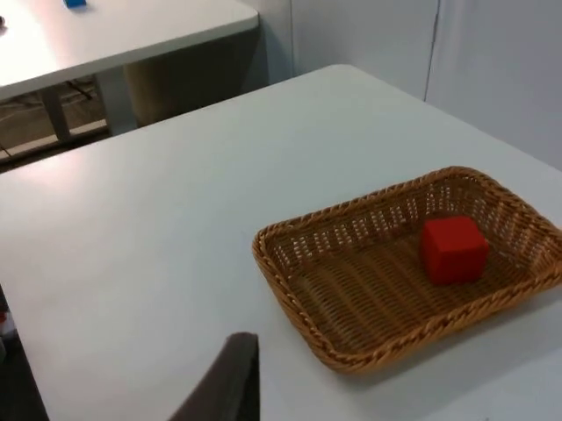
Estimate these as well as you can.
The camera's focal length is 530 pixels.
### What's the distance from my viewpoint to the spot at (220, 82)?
141.3 centimetres

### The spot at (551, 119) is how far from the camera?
71.4 centimetres

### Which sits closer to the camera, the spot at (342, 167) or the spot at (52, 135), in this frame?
the spot at (342, 167)

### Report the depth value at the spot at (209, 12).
124.0 centimetres

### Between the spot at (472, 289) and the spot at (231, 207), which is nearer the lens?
the spot at (472, 289)

